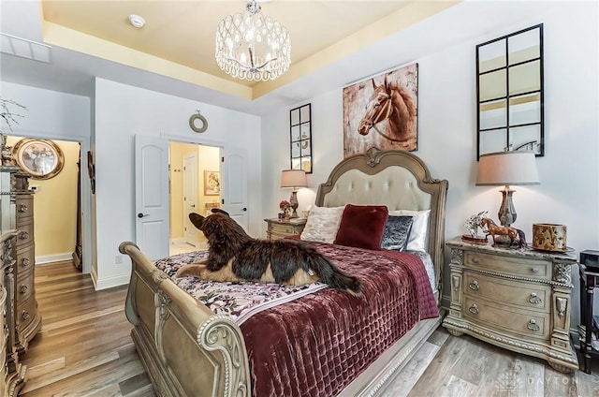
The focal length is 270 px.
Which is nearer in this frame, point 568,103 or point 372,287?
point 372,287

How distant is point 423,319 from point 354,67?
279 cm

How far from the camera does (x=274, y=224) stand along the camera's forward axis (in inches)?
159

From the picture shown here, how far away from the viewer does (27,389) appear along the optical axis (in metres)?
1.72

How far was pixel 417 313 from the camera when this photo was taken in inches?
81.0

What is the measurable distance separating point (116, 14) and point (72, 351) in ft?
10.0

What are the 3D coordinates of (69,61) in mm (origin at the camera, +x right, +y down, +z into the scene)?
(-2617, -1562, 3064)

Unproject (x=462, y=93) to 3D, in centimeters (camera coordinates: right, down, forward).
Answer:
(165, -107, 272)

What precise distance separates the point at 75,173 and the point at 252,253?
17.8 ft

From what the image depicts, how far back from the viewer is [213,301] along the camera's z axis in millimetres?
1272

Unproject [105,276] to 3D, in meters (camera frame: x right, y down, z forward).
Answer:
(-2.60, 1.05, 3.61)

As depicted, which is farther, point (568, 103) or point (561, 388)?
point (568, 103)

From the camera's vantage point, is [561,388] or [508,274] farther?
[508,274]

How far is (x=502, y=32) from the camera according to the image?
2480mm

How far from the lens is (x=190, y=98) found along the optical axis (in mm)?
4348

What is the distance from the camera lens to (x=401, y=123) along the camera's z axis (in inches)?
124

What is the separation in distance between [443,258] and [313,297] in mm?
1970

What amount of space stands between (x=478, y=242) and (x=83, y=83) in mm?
5072

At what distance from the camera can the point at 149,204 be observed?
3924 millimetres

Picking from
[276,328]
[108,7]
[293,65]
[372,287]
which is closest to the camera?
[276,328]

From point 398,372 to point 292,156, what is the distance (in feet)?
11.3

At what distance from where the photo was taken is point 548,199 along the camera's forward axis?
7.42ft

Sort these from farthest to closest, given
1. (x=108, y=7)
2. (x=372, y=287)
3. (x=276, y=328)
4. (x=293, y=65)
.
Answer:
(x=293, y=65)
(x=108, y=7)
(x=372, y=287)
(x=276, y=328)
